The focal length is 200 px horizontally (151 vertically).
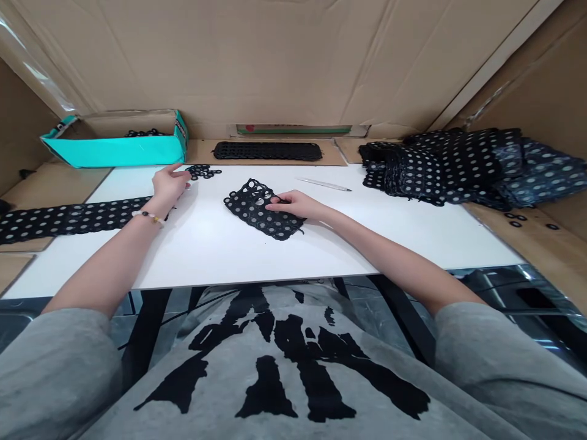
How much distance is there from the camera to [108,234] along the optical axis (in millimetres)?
330

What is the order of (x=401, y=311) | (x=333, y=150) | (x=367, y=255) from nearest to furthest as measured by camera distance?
(x=367, y=255) < (x=401, y=311) < (x=333, y=150)

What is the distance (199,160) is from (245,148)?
143mm

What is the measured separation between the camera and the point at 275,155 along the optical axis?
0.563m

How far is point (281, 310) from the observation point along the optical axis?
1.101 ft

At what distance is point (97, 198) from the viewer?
37.7cm

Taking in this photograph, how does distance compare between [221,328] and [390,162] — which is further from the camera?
[390,162]

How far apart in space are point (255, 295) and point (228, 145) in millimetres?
542

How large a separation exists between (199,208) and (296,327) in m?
0.340

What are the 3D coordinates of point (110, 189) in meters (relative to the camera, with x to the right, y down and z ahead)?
(-0.432, -0.096, 0.404)

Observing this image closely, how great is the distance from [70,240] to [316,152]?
2.117 feet

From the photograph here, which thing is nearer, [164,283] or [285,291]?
[164,283]

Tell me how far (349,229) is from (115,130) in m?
0.729

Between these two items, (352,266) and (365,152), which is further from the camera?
(365,152)

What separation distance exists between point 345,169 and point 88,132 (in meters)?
0.751

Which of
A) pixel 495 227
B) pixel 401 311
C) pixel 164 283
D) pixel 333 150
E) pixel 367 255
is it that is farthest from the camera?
pixel 333 150

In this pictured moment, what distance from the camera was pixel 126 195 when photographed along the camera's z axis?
1.333ft

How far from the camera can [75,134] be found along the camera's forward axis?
0.449m

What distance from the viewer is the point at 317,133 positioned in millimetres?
728

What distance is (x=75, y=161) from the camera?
1.320ft

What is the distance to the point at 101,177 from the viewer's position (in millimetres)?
423

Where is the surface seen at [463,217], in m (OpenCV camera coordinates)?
(0.375, -0.008, 0.508)

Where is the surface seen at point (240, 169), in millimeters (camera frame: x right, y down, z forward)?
(-144, -185, 519)
